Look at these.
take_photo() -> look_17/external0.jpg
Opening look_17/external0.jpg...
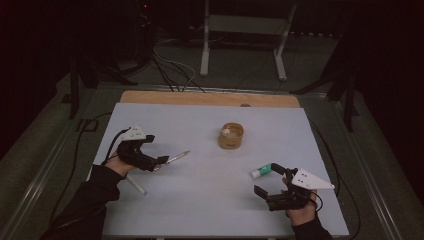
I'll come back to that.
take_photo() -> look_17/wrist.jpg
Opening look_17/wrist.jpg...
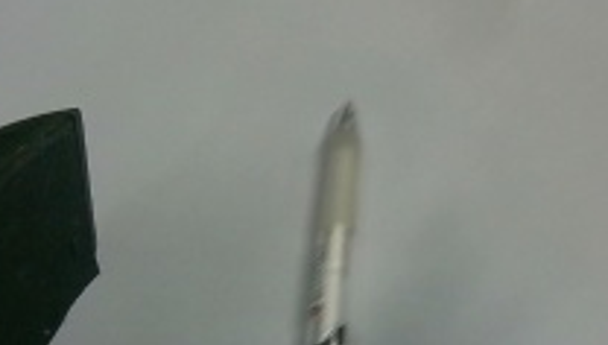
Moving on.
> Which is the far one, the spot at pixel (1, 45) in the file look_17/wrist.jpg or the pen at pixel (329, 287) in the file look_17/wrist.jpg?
spot at pixel (1, 45) in the file look_17/wrist.jpg
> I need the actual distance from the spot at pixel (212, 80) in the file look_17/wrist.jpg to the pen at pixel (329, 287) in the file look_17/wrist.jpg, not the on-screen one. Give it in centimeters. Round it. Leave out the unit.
9
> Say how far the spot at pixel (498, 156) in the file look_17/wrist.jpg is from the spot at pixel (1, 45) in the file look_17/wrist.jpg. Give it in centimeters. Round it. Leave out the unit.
19
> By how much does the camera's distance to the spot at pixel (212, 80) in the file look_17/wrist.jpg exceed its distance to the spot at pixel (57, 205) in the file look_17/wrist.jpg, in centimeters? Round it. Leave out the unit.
16
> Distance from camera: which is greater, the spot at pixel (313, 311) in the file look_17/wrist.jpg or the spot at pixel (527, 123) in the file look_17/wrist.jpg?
spot at pixel (527, 123) in the file look_17/wrist.jpg
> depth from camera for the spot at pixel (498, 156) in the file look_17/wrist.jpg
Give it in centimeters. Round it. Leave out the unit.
23
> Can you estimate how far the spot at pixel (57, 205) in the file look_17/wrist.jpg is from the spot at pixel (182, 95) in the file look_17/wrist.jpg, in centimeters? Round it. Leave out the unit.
16
